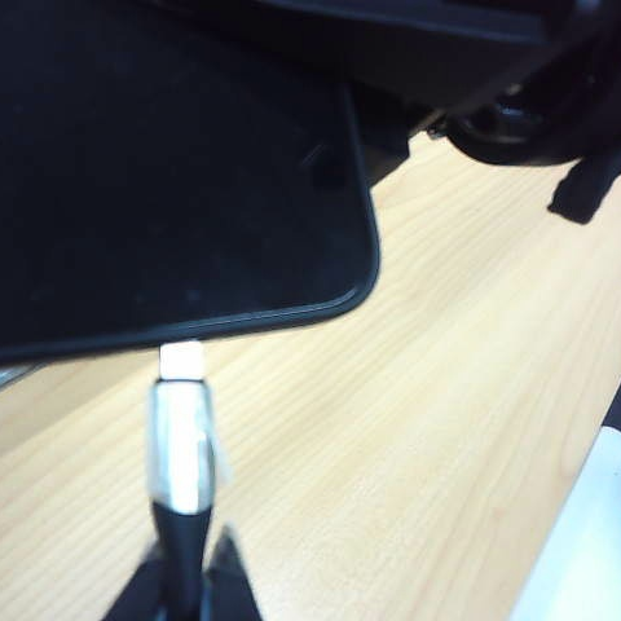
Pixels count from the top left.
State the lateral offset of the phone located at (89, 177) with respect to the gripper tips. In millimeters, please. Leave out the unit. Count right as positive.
-15

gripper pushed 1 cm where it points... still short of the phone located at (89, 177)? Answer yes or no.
Yes

